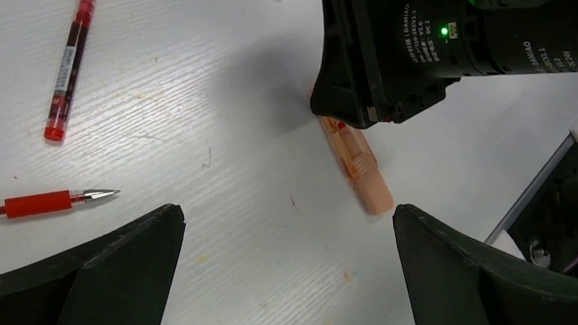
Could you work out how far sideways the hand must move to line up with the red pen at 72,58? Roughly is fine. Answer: left by 13 centimeters
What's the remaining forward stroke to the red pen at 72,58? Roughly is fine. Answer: about 11 centimeters
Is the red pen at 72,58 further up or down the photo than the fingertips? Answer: up
